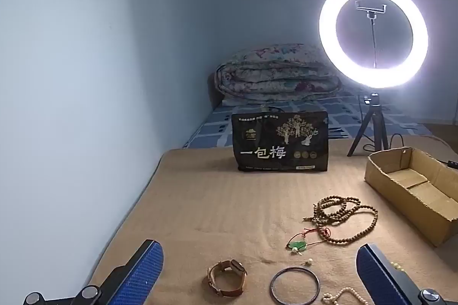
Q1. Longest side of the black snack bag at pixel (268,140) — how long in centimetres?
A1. Approximately 23.4cm.

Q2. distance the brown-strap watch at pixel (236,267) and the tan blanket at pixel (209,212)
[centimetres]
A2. Approximately 16.9cm.

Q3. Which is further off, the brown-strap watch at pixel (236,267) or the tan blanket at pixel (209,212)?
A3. The tan blanket.

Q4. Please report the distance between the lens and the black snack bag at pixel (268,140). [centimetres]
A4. Approximately 57.0cm.

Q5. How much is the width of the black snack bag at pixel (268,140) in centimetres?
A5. Approximately 14.4cm.

